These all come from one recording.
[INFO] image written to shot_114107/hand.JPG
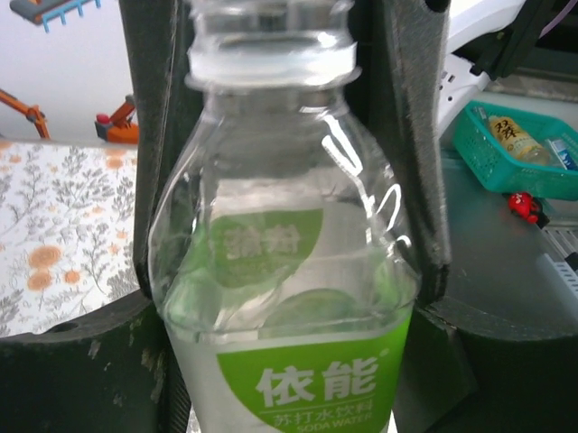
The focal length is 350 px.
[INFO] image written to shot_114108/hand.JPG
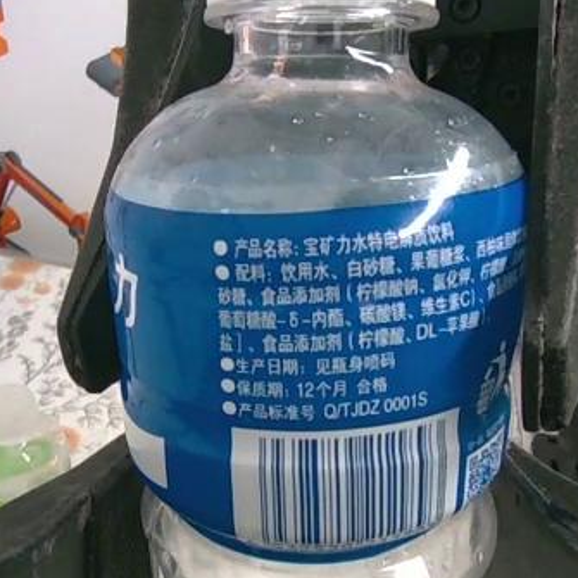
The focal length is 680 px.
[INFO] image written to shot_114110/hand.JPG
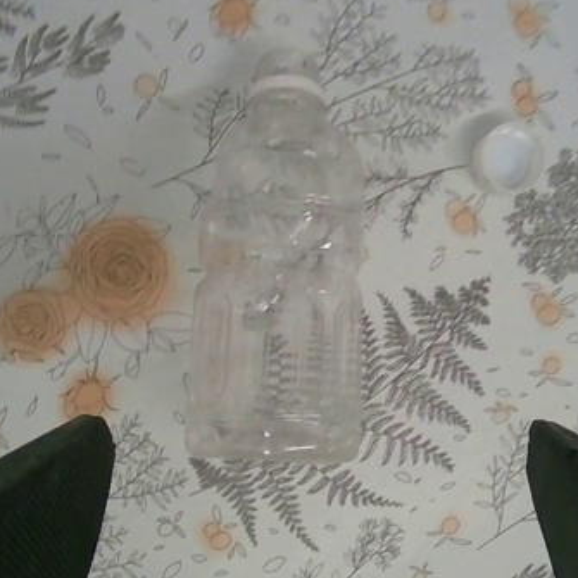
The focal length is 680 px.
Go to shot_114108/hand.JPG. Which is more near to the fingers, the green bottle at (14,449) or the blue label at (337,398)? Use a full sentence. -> The jaws are nearer to one of the green bottle at (14,449) and the blue label at (337,398), namely the blue label.
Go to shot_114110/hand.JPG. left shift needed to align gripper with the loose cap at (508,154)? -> no
